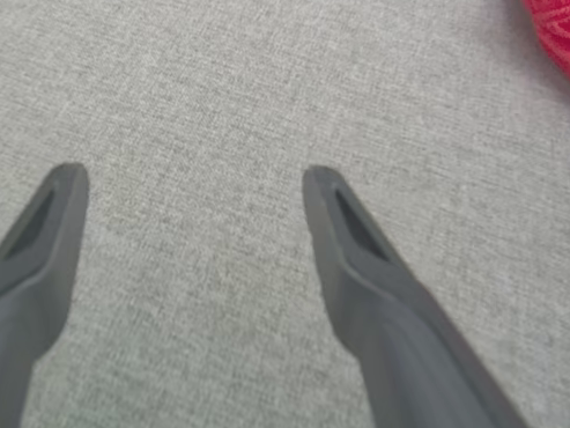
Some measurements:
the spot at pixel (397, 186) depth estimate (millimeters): 168
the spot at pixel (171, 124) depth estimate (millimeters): 169
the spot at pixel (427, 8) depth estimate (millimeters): 222
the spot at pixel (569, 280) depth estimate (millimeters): 160
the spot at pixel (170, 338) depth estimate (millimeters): 135
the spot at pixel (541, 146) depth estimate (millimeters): 186
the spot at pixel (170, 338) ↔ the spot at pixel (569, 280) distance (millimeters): 104
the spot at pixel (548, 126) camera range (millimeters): 192
